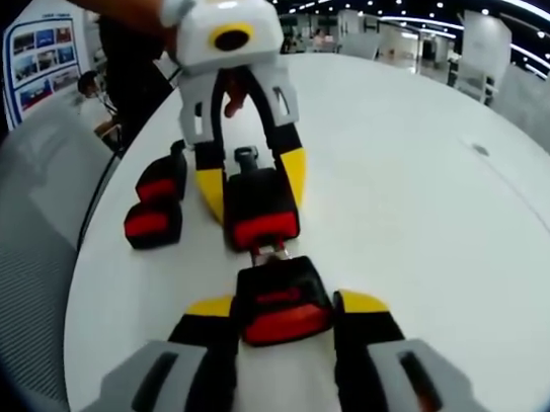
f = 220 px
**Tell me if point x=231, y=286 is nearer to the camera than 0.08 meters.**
nope

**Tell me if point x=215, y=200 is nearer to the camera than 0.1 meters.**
nope

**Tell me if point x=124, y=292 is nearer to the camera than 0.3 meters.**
yep

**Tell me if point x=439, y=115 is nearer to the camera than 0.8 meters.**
yep

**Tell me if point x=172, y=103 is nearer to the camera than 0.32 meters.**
nope

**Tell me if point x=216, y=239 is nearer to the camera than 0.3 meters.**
yep

